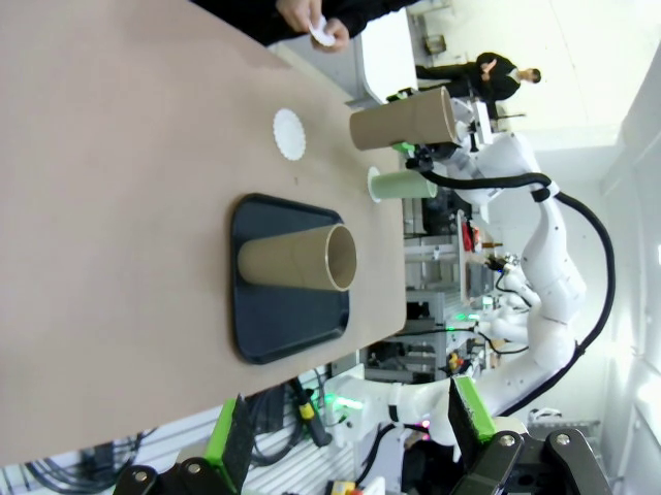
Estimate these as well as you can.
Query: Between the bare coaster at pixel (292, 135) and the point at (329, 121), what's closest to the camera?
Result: bare coaster at pixel (292, 135)
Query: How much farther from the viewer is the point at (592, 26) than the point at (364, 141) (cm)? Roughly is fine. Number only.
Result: 254
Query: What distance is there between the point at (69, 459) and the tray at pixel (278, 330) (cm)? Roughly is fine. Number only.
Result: 40
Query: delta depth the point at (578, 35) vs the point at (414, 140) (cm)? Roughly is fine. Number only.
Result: 271
